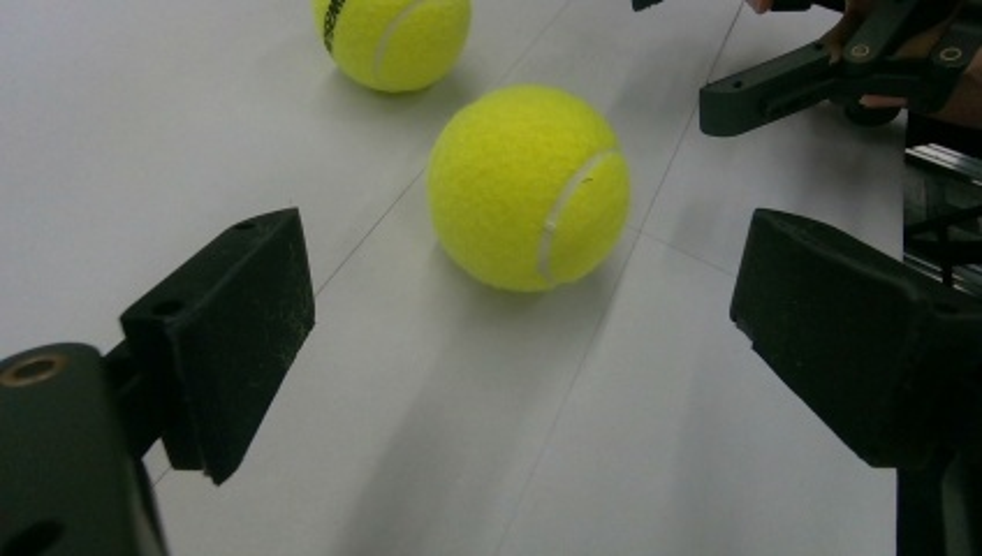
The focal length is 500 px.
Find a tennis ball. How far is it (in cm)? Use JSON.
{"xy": [526, 174], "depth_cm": 13.8}
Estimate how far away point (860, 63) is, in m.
0.164
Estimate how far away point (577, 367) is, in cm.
17.4
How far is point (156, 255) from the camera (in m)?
0.174
